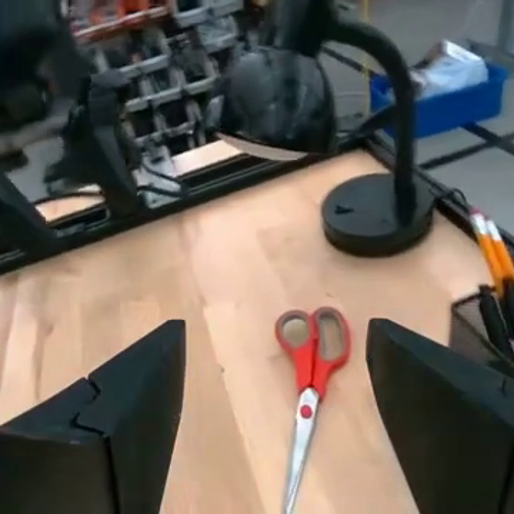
Q: Could you tell me how far to the left or right the orange pencil located at <480, 227> is from the fingers?
(a) left by 16.0 cm (b) right by 16.0 cm
A: (b)
Q: Suppose you drive the end effector forward by 40 cm. Would you still come up short of the red-handled scissors?
(a) No (b) Yes
A: (a)
Q: Compute the depth of the orange pencil located at <480, 227> in camera coordinates.
(a) 55.1 cm (b) 31.3 cm (c) 96.9 cm
A: (b)
Q: Which way is the red-handled scissors from the gripper, left or right?
(a) right (b) left
A: (a)
